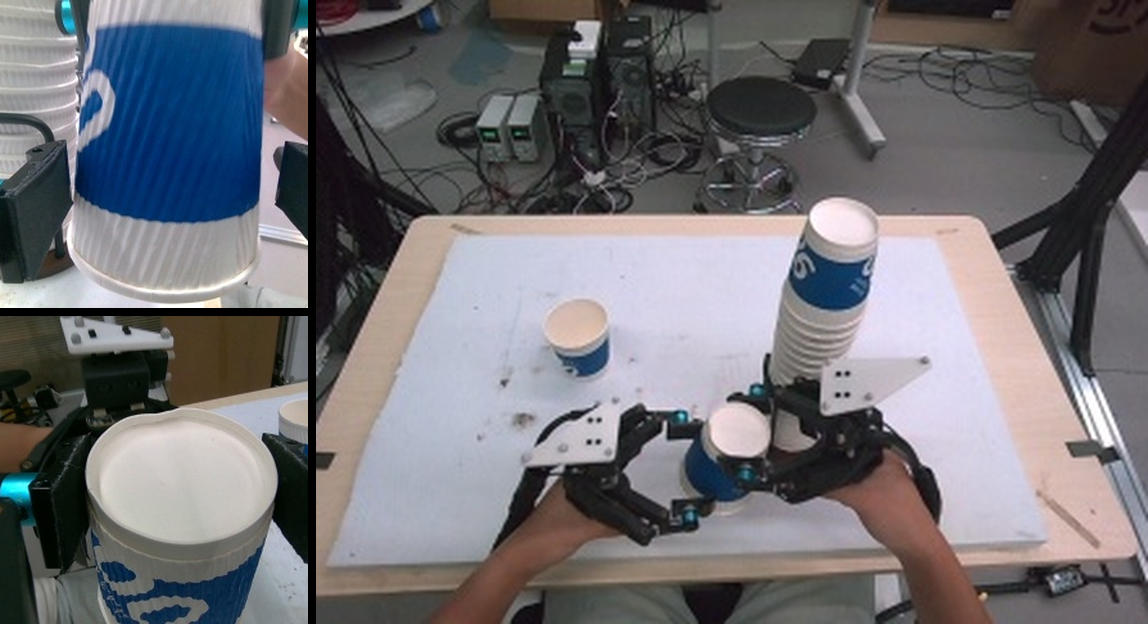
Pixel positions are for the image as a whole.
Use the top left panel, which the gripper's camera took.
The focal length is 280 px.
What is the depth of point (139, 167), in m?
0.077
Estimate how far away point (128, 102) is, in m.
0.074
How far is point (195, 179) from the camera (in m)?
0.076
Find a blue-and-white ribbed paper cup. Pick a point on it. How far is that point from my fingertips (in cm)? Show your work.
Where the fingertips would meet: at (172, 172), depth: about 11.4 cm
Blue-and-white ribbed paper cup: at (166, 159), depth: about 7.5 cm
Ahead = object depth - fingertip depth = 7.5 - 11.4 = -3.9 cm
Right of the fingertips: about -0.5 cm
Down from the fingertips: about -0.6 cm
Total distance = sqrt(ahead^2 + right^2 + down^2) = sqrt((-3.9)^2 + (-0.5)^2 + (-0.6)^2) = 4.0 cm
